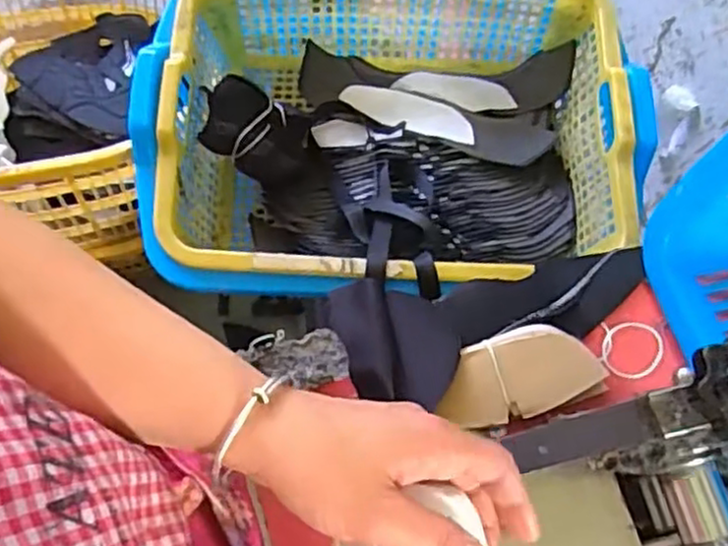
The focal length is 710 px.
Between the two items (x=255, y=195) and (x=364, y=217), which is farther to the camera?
(x=255, y=195)

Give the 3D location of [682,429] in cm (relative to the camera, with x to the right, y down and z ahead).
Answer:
(14.2, 7.0, 32.1)

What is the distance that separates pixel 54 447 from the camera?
242mm

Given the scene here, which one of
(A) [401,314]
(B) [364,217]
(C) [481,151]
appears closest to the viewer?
(A) [401,314]

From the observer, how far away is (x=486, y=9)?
0.851 metres

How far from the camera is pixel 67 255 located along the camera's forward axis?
324mm

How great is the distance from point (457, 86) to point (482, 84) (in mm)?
33

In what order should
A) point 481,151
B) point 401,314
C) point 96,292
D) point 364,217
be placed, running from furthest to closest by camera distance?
point 481,151 > point 364,217 > point 401,314 > point 96,292

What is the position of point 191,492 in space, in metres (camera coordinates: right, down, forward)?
(-0.096, 0.121, 0.397)

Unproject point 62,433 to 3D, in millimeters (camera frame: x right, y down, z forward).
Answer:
(-106, 56, 252)

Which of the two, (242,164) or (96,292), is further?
(242,164)

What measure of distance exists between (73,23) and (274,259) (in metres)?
0.744

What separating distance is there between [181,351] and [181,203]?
1.469 ft

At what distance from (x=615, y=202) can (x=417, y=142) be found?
0.230 meters

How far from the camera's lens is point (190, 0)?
0.782m

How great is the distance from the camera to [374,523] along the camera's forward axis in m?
0.308

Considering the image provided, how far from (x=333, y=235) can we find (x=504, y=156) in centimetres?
22.8

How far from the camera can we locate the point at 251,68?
884mm

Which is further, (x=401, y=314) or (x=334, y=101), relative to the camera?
(x=334, y=101)

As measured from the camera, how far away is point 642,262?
645 mm

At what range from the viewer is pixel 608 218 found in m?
0.754

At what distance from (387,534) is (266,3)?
68.8 centimetres

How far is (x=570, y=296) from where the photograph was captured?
630mm
